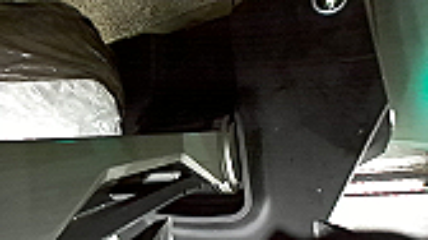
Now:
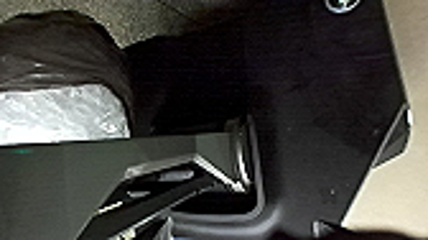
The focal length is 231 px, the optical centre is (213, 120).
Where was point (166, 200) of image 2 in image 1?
[152, 202]
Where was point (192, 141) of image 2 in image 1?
[179, 141]
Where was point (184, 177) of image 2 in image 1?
[171, 177]
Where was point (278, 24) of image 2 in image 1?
[266, 24]
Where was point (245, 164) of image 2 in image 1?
[233, 164]
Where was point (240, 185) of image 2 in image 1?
[227, 185]
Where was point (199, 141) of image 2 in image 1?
[187, 141]
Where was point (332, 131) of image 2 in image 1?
[318, 131]
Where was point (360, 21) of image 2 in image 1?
[345, 24]
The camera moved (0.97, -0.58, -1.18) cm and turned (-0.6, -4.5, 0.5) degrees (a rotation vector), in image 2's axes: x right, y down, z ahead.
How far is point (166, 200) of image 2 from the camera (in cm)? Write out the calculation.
Match in image 1: (152, 202)
Lens distortion: small
With the camera's turn undone = (152, 202) rotated by (0.6, 4.5, -0.5) degrees = (172, 198)
Shift in x = 172 − 166 = 6 px, too small to triangulate
Depth by eye ≈ 25.5 cm
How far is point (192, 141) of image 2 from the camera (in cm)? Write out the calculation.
Match in image 1: (179, 141)
Lens distortion: small
With the camera's turn undone = (179, 141) rotated by (0.6, 4.5, -0.5) degrees = (198, 139)
Shift in x = 198 − 192 = 6 px, too small to triangulate
Depth by eye ≈ 28.7 cm
